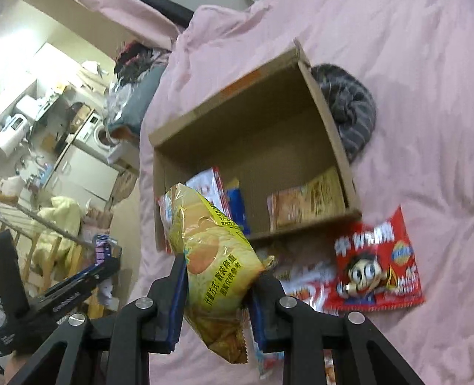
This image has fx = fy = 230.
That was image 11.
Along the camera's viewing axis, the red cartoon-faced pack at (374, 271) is 6.6 inches out.
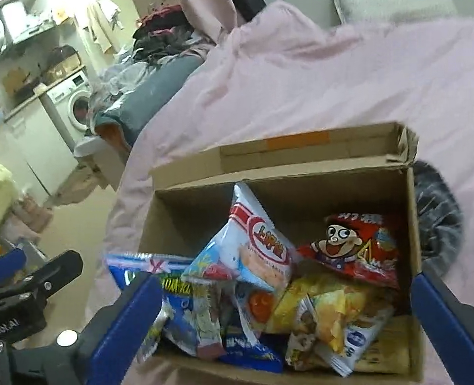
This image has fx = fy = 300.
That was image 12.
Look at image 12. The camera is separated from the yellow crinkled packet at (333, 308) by 9.2 inches.
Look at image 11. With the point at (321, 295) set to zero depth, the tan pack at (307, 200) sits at 2.7 inches.
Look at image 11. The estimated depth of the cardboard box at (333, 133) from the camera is 8.4 inches.
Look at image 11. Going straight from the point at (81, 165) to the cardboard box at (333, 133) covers 109.6 inches.
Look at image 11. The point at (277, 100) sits 11.7 inches from the camera.
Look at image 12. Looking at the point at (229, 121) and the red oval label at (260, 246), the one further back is the point at (229, 121).
